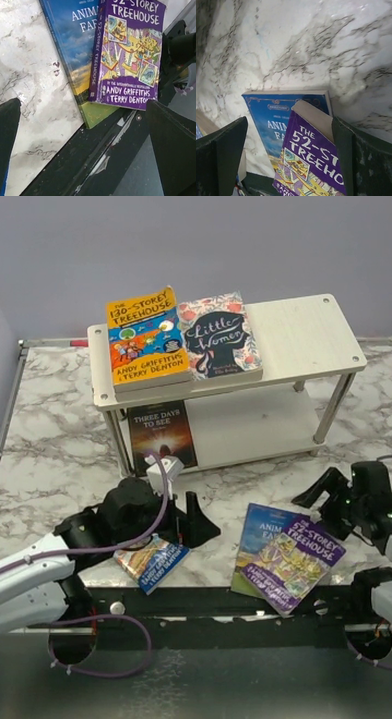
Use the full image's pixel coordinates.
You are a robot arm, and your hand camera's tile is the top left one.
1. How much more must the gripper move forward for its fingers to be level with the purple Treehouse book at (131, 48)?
~0.172 m
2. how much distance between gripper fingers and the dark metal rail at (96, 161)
~0.202 m
